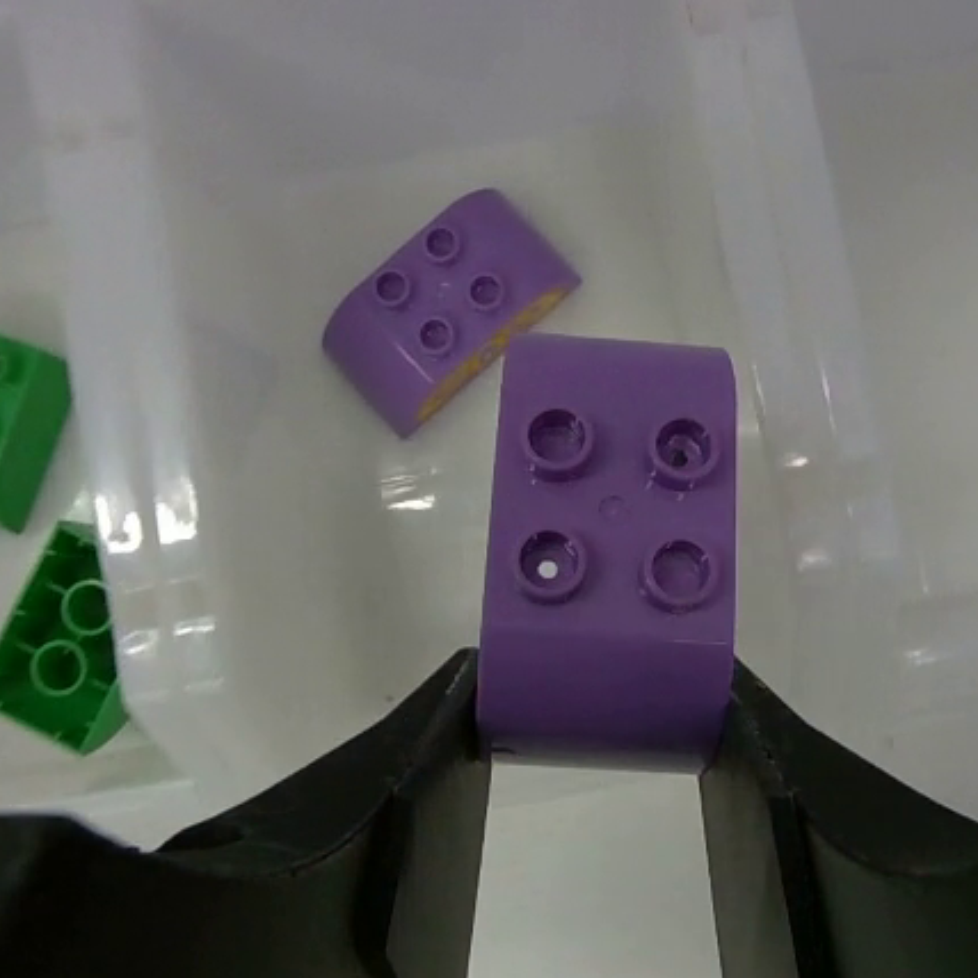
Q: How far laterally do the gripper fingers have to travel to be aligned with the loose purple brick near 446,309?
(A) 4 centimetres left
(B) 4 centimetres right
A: A
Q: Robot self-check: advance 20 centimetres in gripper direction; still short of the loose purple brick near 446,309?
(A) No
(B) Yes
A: A
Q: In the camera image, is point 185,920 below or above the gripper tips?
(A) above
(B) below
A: B
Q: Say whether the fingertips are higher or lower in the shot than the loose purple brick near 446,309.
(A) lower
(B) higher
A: A
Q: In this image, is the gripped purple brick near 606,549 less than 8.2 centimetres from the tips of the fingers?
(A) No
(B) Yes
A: B
